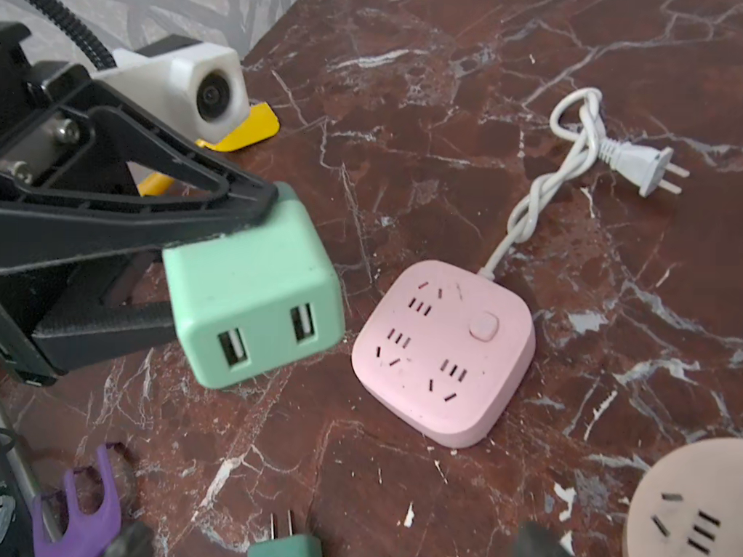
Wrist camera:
Determine whether the teal plug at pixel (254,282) must move left or right to become horizontally centred in the image. right
Is the teal plug wider than what fits between fingers that open to 2 centimeters? True or false? true
